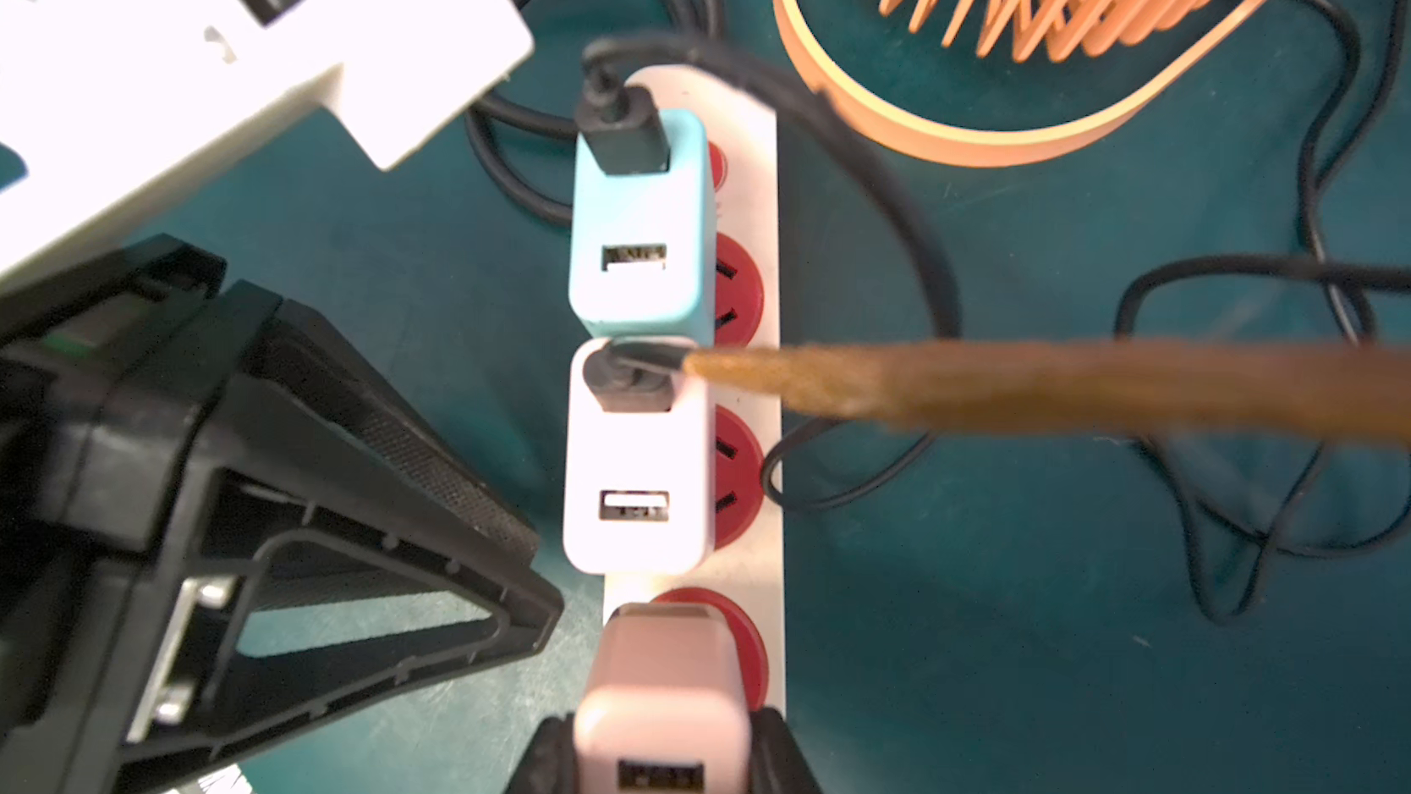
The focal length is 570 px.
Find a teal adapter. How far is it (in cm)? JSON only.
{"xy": [642, 282], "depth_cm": 11.4}
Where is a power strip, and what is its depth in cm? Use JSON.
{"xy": [743, 571], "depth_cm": 15.9}
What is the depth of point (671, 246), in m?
0.114
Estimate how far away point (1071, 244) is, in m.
0.185
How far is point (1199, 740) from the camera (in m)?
0.157
